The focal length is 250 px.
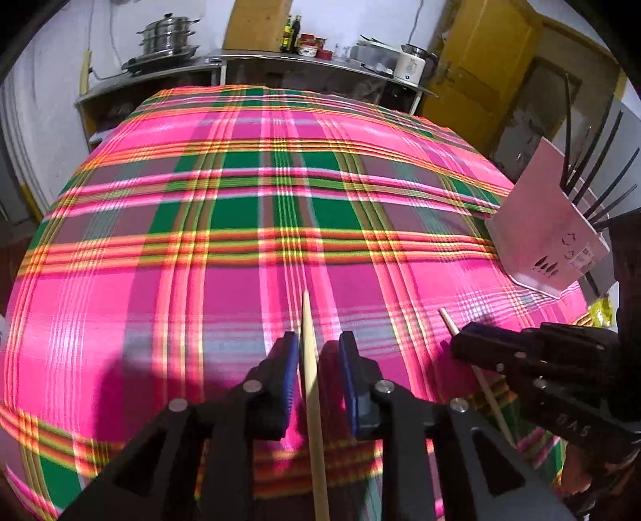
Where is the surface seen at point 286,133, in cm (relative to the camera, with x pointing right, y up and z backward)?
(-3.5, 16.7, -25.3)

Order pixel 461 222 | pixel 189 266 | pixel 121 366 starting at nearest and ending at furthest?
pixel 121 366 < pixel 189 266 < pixel 461 222

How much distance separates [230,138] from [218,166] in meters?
0.061

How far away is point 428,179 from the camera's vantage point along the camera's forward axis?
10.31 inches

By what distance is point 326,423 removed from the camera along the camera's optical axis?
0.106 metres

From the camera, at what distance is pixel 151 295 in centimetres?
12.1

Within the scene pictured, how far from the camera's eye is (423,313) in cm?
15.4

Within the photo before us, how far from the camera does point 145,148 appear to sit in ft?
0.659

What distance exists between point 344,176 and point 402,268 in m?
0.109

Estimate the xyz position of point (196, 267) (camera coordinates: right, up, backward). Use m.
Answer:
(-0.074, 0.005, -0.138)

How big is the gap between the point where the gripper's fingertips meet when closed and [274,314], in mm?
27

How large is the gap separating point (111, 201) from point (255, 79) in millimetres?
1336

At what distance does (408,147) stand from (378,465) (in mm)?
369

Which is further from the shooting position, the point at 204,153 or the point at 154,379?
the point at 204,153

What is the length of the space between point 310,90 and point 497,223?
1404mm

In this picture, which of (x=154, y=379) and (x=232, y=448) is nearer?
(x=232, y=448)

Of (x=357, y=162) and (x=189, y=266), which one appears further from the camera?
(x=357, y=162)

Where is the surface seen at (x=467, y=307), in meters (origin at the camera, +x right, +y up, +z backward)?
(0.117, -0.025, -0.165)

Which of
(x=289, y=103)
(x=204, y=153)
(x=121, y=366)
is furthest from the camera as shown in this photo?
(x=289, y=103)

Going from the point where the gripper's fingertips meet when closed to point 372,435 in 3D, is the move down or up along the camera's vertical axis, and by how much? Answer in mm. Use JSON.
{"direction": "down", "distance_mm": 17}

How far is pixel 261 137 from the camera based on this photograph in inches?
9.42

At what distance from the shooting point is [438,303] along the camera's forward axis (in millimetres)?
161

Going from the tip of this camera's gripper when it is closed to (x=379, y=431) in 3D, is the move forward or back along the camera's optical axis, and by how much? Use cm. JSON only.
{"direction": "back", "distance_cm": 6.4}

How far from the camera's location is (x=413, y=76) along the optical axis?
0.881 m

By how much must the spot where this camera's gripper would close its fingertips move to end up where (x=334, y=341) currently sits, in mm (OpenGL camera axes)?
(10, -1, -2)

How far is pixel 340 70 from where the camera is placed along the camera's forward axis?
1.070 meters

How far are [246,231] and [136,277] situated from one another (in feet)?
0.264
